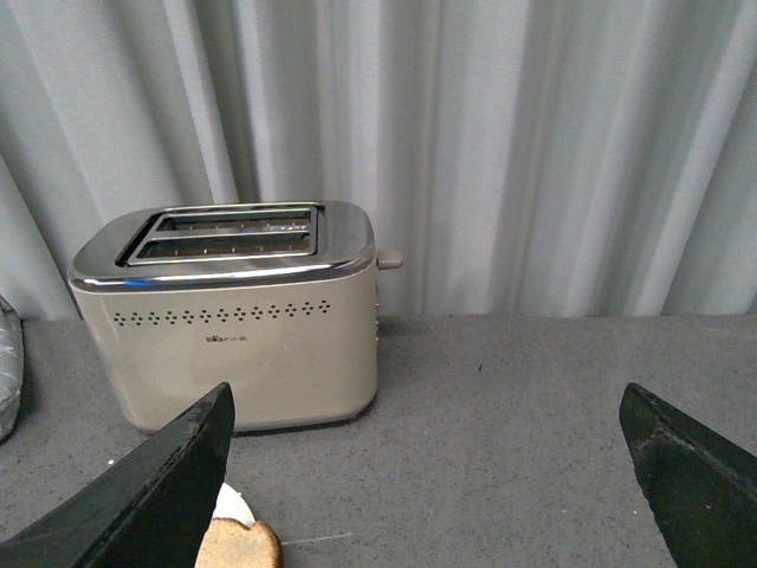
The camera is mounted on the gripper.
Hooking the toaster and towing it rightward across the picture would take it which way, away from the centre or toward the centre?
Options: away from the centre | toward the centre
toward the centre
Would the toaster sit on the left once the photo is rotated through 180 degrees?
Options: no | yes
no
